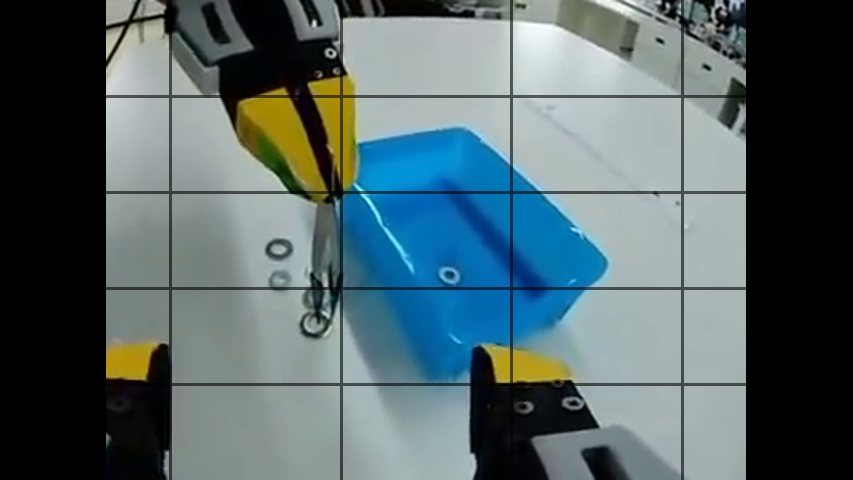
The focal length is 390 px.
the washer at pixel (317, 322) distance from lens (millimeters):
219
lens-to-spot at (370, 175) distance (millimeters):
285
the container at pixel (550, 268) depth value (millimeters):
262
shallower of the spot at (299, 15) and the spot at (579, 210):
spot at (299, 15)
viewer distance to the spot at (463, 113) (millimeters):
451
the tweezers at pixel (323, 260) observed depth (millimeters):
177
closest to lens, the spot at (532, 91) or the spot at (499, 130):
spot at (499, 130)
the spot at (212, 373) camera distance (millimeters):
178
